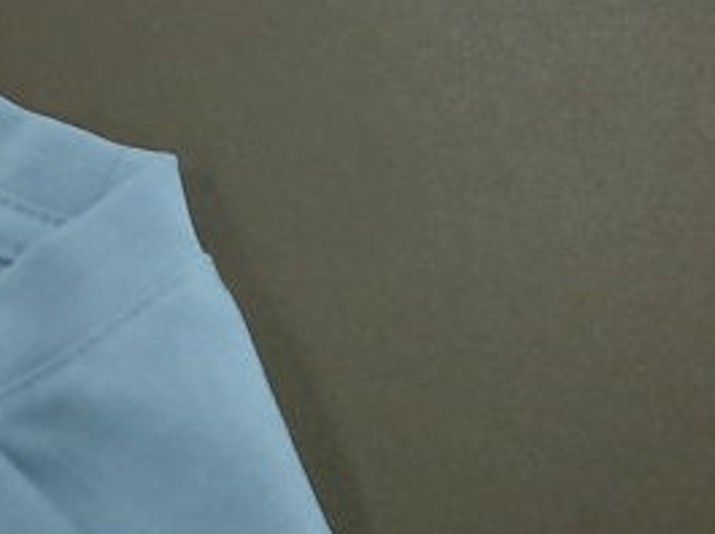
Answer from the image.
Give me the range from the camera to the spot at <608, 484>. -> Approximately 18.2 cm.
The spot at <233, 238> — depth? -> Its depth is about 19.8 cm.
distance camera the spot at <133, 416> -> Roughly 18.5 cm.
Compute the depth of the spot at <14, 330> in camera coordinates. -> 19.0 cm, roughly.
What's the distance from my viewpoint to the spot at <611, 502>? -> The depth is 18.1 cm.
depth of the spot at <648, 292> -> It's roughly 19.2 cm from the lens.
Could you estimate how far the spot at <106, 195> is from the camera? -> Close to 19.7 cm.
